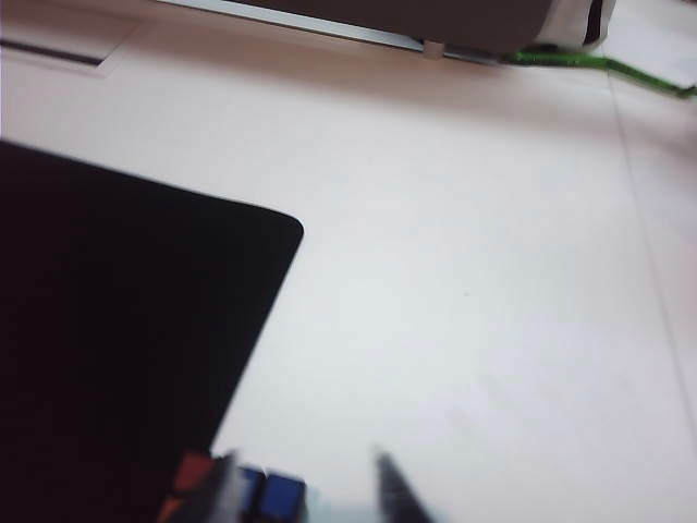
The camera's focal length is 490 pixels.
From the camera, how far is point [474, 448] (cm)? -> 29.1 cm
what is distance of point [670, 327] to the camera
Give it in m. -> 0.355 m
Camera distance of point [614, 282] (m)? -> 0.376 m
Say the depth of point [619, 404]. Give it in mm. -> 315 mm
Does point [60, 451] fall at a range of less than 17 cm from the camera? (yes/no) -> no
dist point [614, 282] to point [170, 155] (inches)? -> 14.6 in
